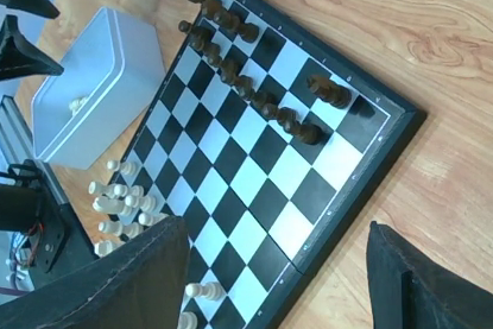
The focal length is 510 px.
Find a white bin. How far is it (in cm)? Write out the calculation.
Location: (88, 131)
Endpoints: (46, 161), (148, 24)
Span in pixels = √((148 - 46)² + (161 - 24)²) = 171 px
Physical span ≈ 20.4 cm
Depth = focal length · physical span / span in pixels = 510 · 20.4 / 171 = 60.8 cm
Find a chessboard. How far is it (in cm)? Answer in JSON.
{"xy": [267, 193], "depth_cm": 40.4}
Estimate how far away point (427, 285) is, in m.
0.092
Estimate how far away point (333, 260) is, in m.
0.370
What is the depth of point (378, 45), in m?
0.379
